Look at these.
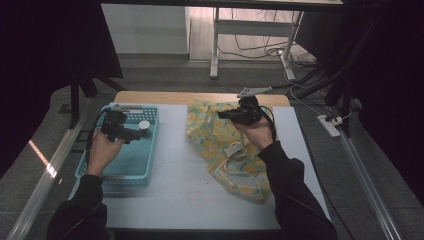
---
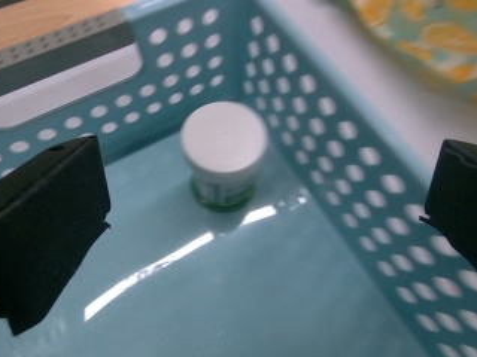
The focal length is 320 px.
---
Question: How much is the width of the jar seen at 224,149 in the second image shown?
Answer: Roughly 3.6 centimeters.

